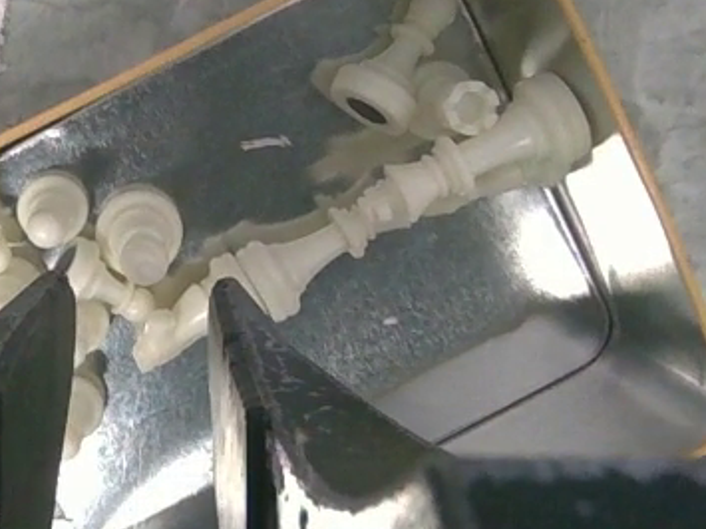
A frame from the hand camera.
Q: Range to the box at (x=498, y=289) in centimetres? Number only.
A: 21.9
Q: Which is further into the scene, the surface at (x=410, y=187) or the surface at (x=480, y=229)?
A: surface at (x=480, y=229)
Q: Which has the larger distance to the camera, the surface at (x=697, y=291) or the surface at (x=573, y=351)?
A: surface at (x=573, y=351)
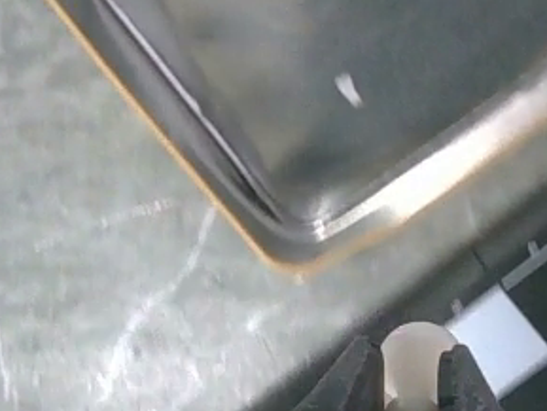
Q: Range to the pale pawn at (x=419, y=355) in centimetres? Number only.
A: 13.2
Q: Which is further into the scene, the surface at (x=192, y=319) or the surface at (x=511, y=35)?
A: surface at (x=192, y=319)
